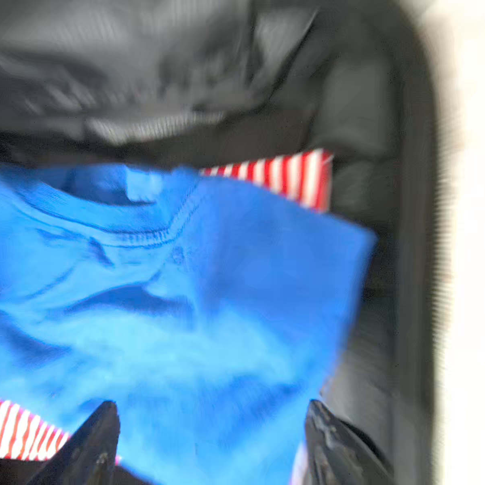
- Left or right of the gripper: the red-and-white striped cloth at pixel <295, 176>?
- The red-and-white striped cloth at pixel <295, 176>? right.
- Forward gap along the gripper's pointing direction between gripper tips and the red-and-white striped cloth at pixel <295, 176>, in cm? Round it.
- Something like 8 cm.
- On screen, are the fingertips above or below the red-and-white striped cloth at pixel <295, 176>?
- The fingertips appear below the red-and-white striped cloth at pixel <295, 176> in the camera image.
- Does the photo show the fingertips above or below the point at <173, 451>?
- The fingertips appear above the point at <173, 451> in the photo.
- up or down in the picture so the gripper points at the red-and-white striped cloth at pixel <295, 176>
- Up, toward the red-and-white striped cloth at pixel <295, 176>.
